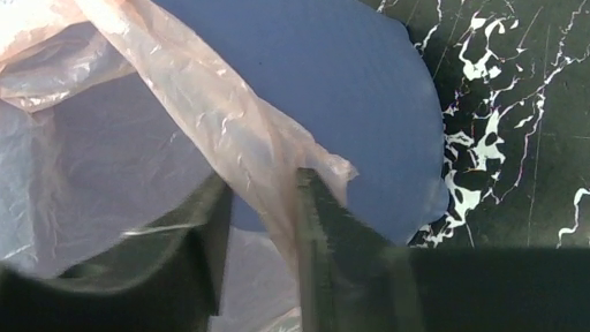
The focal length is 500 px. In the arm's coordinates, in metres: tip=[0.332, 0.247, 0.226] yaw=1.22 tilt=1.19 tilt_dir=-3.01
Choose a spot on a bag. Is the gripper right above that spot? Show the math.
Bag: at (22, 27)
Going straight down, the gripper lands at: (544, 169)
Gap right in the image ≈ -0.022 m
Gap up in the image ≈ 0.039 m
Image right, in the arm's axes = (cos(yaw), sin(yaw)) = (cos(1.22), sin(1.22)) = (0.344, 0.939)
Image up, in the arm's axes = (-sin(yaw), cos(yaw)) = (-0.939, 0.344)
Move = gap right · image right + gap up · image up = -0.022 · (0.344, 0.939) + 0.039 · (-0.939, 0.344) = (-0.044, -0.007) m
Target = tip + move = (0.332, 0.247) + (-0.044, -0.007) = (0.288, 0.240) m
Length of the move = √((-0.044)² + (-0.007)²) = 0.045 m
Lined up (within 0.02 m)? 0.045 ≥ 0.02, so no
